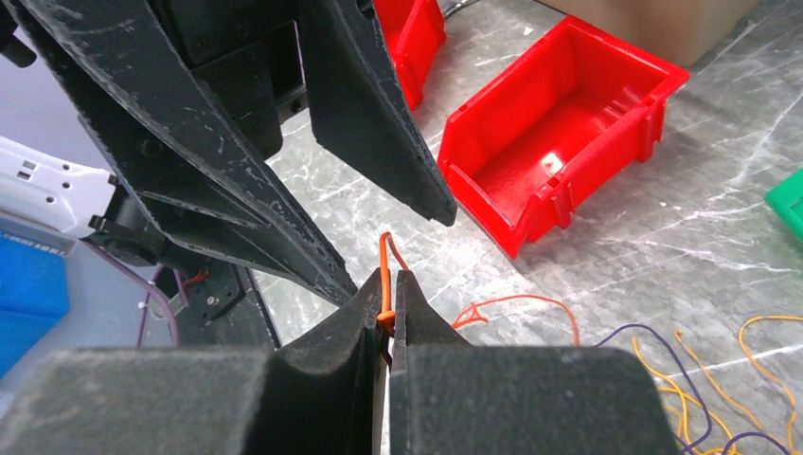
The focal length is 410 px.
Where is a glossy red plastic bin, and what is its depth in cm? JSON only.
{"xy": [562, 120], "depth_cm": 40.3}
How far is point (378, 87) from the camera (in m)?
0.14
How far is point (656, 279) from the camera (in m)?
0.32
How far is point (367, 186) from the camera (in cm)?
47.8
